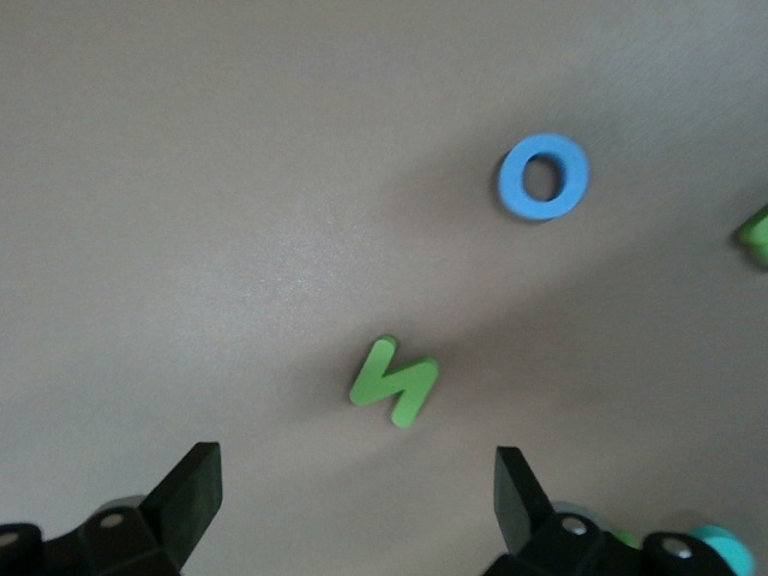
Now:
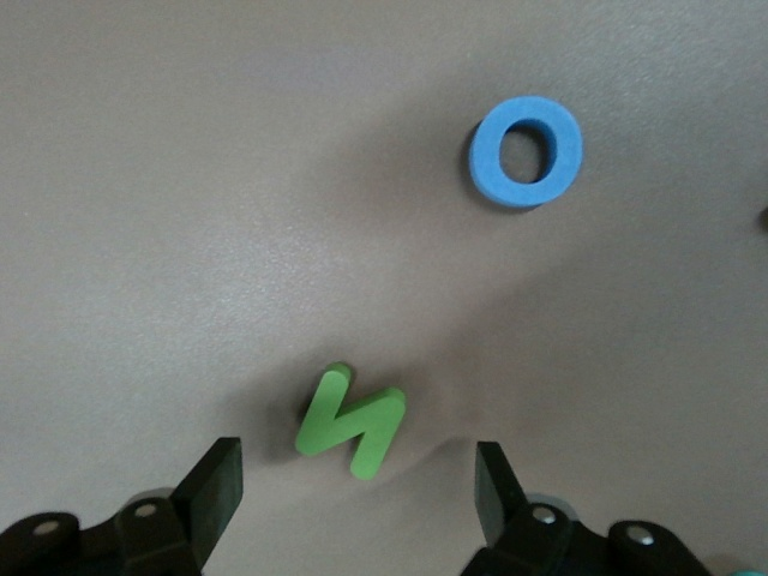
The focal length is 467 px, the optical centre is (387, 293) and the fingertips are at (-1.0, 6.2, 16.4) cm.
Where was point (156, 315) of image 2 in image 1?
[247, 289]
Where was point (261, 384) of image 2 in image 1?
[324, 349]
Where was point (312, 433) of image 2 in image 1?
[363, 388]
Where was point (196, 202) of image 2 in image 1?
[283, 203]
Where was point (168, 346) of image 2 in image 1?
[253, 315]
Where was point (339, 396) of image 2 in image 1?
[386, 360]
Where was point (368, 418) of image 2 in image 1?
[408, 379]
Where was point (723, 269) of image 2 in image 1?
[699, 276]
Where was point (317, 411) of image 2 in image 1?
[368, 370]
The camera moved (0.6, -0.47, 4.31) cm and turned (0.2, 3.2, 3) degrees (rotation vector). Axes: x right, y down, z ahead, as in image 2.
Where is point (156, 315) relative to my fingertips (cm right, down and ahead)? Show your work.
In image 1: (247, 289)
Lens distortion: small
Corrected for the turn = (247, 289) rotated by (-0.2, -3.2, -3) degrees = (218, 299)
Shift in x = 218 - 156 = 62 px
Pixels from centre = 218 - 387 = -169 px
Depth = (focal length × move right - pixels from centre × move ahead) / shift = (467 × 0.6 - (-169) × 4.31) / 62 = (280.2 - (-728.39)) / 62 = 1008.59 / 62 = 16.3 cm
Right of the camera = (x - centre x) × depth / focal length = (156 - 387) × 16.3 / 467 = -8.1 cm
Down from the camera = (y - centre y) × depth / focal length = (315 - 293) × 16.3 / 467 = 0.8 cm
Offset = (right, down, depth) - fingertips = (-8.1, 0.8, 16.3) - (-1.0, 6.2, 16.4) = (-7.1, -5.4, -0.1) cm
Between the fingers? no
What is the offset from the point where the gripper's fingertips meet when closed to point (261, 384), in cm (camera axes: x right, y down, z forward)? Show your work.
In image 1: (324, 349)
Lens distortion: small
Corrected for the turn = (324, 349) rotated by (-0.2, -3.2, -3) degrees = (300, 355)
Shift in x = 300 - 261 = 39 px
Pixels from centre = 300 - 387 = -87 px
Depth = (focal length × move right - pixels from centre × move ahead) / shift = (467 × 0.6 - (-87) × 4.31) / 39 = (280.2 - (-374.97)) / 39 = 655.17 / 39 = 16.8 cm
Right of the camera = (x - centre x) × depth / focal length = (261 - 387) × 16.8 / 467 = -4.5 cm
Down from the camera = (y - centre y) × depth / focal length = (384 - 293) × 16.8 / 467 = 3.3 cm
Offset = (right, down, depth) - fingertips = (-4.5, 3.3, 16.8) - (-1.0, 6.2, 16.4) = (-3.5, -2.9, 0.4) cm
Between the fingers? no
